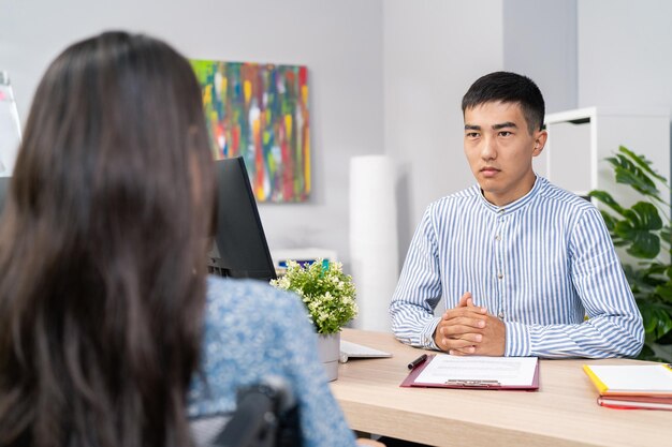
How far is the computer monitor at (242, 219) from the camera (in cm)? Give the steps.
Opposite edges: (218, 160), (250, 279)
Actual size ~ 28.7 cm
Apparent size = sqrt((250 - 218)**2 + (279 - 160)**2) = 123 px
Focal length ~ 800 px
Depth = focal length * actual size / apparent size = 800 * 28.7 / 123 = 186.7 cm
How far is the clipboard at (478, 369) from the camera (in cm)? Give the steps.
Opposite edges: (411, 370), (539, 374)
Actual size ~ 25.9 cm
Apparent size = sqrt((539 - 411)**2 + (374 - 370)**2) = 128 px
Depth = focal length * actual size / apparent size = 800 * 25.9 / 128 = 161.9 cm
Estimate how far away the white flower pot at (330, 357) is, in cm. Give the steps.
Opposite edges: (328, 334), (329, 381)
Actual size ~ 10.2 cm
Apparent size = sqrt((329 - 328)**2 + (381 - 334)**2) = 47 px
Depth = focal length * actual size / apparent size = 800 * 10.2 / 47 = 173.6 cm
